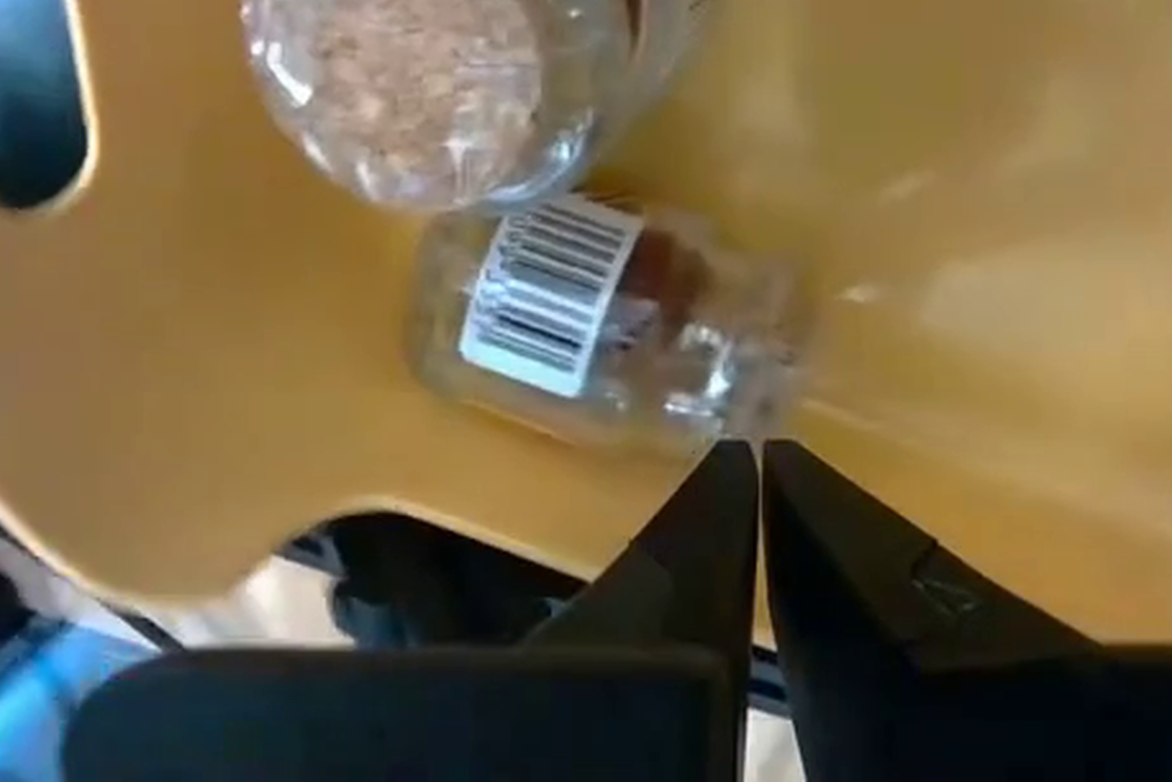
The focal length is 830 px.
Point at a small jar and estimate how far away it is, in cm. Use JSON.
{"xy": [598, 324], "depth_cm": 13.0}
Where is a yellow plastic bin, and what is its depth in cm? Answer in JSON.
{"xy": [1088, 91], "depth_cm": 12.3}
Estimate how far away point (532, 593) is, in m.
0.14
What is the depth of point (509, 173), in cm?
8.5
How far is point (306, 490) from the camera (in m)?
0.13
